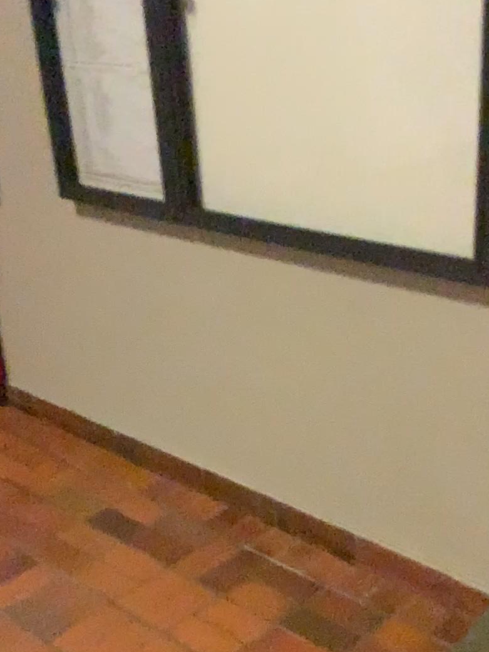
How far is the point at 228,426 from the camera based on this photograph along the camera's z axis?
2860mm

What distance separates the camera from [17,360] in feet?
12.0

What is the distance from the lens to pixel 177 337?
9.56 feet

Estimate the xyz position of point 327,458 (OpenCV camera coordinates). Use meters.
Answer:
(0.22, 0.35, 2.60)

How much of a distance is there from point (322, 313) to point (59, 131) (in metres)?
1.07

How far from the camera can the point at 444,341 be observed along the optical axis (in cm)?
221

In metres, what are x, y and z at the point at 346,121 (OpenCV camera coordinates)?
(0.22, -0.45, 2.22)

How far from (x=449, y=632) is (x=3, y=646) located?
1101 mm

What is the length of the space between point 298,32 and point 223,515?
1.39 metres

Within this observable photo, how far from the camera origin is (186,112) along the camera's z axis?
2551mm

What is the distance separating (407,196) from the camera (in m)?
2.16

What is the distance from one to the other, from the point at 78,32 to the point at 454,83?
1226 mm

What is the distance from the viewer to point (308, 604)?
2.48 m

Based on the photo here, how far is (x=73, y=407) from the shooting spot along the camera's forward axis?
3.45 m

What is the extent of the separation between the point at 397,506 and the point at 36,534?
1.10m

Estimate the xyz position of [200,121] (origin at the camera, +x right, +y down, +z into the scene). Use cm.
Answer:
(-11, -51, 255)

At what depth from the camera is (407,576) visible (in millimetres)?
2492
